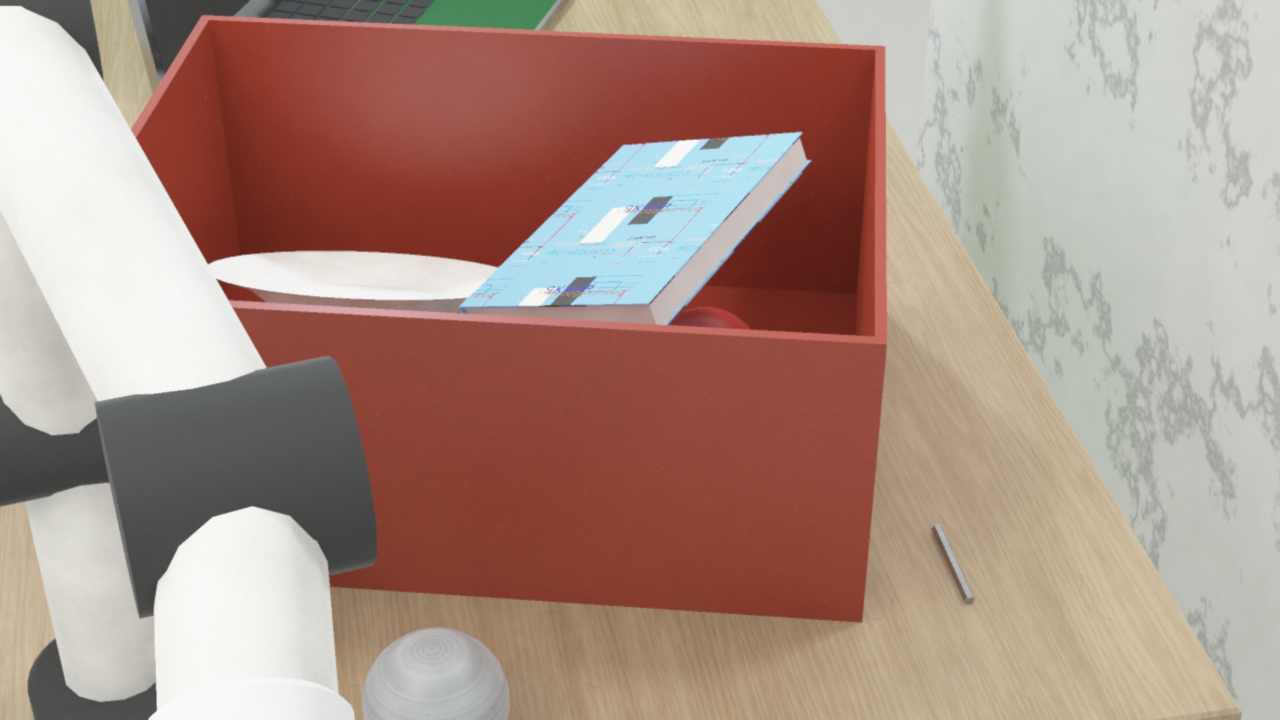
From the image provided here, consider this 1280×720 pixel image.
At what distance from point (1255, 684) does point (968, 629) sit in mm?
484

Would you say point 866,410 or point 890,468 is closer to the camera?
point 866,410

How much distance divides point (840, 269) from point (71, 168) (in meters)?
0.69

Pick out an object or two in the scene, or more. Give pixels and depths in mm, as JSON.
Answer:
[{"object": "book", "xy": [644, 231], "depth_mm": 1024}]

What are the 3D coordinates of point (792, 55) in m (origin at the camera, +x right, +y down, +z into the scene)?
(0.088, -0.175, 1.153)

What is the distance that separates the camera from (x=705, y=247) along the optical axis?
0.99 meters

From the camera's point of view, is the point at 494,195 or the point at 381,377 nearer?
the point at 381,377

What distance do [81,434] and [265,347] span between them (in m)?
0.14

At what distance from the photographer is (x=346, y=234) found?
4.113 feet

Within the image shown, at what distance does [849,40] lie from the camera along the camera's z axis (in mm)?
3474

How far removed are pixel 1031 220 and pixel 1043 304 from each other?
74mm

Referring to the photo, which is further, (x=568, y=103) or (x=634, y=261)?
(x=568, y=103)

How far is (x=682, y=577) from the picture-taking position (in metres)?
1.00

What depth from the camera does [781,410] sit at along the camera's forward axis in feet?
3.06

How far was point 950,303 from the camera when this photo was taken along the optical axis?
1239 mm

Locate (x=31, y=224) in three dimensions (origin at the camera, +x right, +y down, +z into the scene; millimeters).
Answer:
(-183, -41, 604)

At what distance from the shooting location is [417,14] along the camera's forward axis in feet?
5.05

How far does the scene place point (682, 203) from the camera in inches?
40.89
